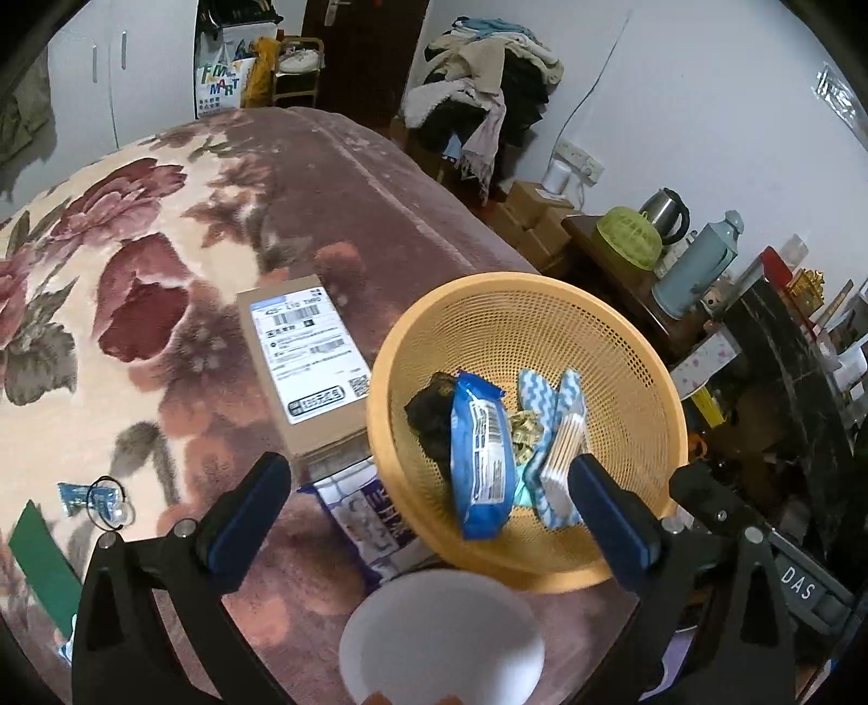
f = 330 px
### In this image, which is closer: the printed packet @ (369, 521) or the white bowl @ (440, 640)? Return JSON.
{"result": "white bowl"}

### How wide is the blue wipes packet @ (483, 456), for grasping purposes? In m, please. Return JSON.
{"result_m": 0.047}

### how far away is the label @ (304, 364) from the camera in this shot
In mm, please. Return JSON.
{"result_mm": 253}

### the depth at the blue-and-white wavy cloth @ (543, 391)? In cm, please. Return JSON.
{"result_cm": 34.2}

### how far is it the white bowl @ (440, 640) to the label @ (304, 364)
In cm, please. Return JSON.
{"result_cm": 21.5}

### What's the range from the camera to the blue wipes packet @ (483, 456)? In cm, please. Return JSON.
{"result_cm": 22.0}

